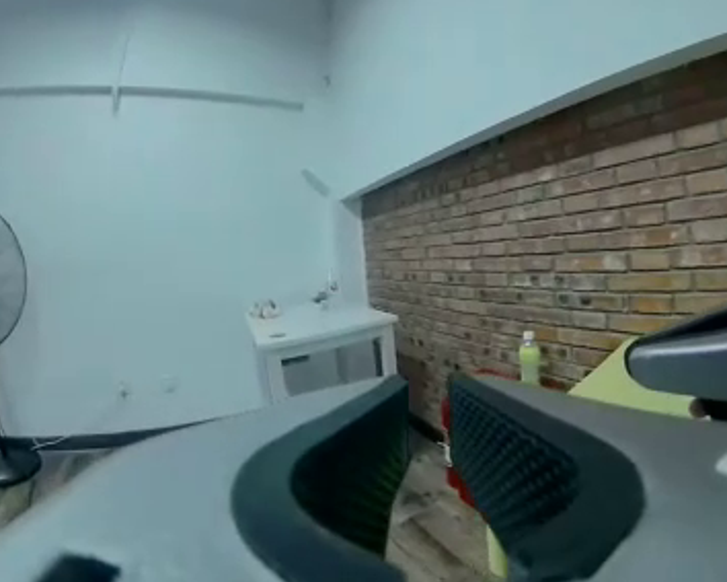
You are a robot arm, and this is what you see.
How far apart, point to point, are the point at <192, 225> and the point at <411, 262> in m?
Answer: Best guess: 1.34 m.
Which would the camera see as farther away: the point at <608, 264> or the point at <192, 225>?
Answer: That's the point at <192, 225>.
Compare the depth of the point at <138, 134> and the brick wall at <676, 223>; which is closer to the camera?
Answer: The brick wall at <676, 223> sits closer.
Looking at this photo, what's the depth of the point at <257, 280> in m?
Answer: Maybe 1.99 m.
